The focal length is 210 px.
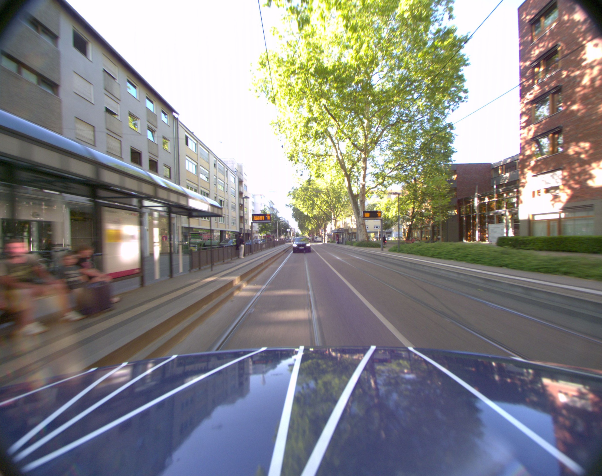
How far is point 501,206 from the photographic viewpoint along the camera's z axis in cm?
3351

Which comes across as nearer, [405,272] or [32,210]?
[405,272]

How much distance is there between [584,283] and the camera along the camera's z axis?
563cm

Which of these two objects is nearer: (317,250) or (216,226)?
(317,250)

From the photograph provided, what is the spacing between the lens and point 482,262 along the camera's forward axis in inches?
339

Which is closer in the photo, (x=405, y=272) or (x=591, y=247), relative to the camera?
(x=405, y=272)

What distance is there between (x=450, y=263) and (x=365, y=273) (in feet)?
13.6

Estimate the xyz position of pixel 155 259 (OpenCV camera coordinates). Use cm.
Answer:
(-456, 61, 656)

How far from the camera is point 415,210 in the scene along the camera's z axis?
1534 inches

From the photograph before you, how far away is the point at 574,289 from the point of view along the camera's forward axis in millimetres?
5136

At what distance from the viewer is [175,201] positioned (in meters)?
5.33

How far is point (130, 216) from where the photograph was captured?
5.52 m

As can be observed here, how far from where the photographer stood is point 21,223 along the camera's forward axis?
10.4m

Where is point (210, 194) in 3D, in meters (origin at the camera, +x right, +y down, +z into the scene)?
(-13.40, -6.69, 31.02)

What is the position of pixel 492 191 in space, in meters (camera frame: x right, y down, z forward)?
(26.91, -6.87, 29.83)

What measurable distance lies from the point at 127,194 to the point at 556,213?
25981 mm

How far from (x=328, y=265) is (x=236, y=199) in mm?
35491

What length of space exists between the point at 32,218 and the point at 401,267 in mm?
18658

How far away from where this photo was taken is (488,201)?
30680 millimetres

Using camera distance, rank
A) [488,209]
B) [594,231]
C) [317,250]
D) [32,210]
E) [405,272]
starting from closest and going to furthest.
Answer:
1. [405,272]
2. [32,210]
3. [594,231]
4. [317,250]
5. [488,209]

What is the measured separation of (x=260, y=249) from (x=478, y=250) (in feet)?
58.0

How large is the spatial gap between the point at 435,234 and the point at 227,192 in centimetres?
3935

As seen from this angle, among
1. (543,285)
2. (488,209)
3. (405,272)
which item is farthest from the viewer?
(488,209)
